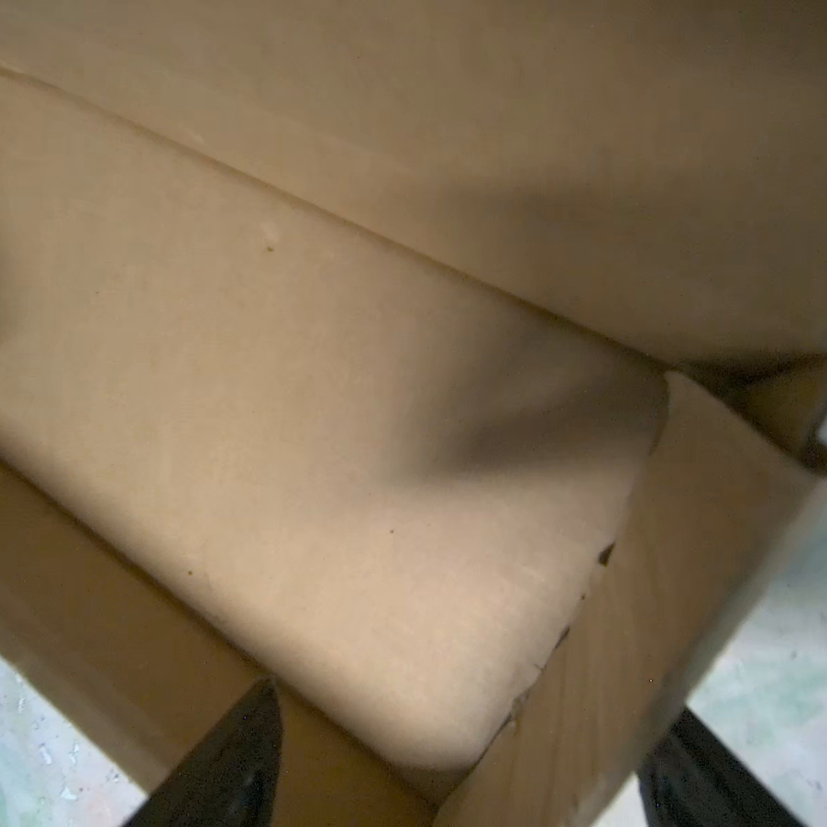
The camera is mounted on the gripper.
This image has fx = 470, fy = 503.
From the hand camera's perspective, the cardboard box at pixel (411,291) is offset from the gripper centerline by 0.06 meters up.
Measured along the approach axis, the fingertips are short of the cardboard box by 0.07 meters.
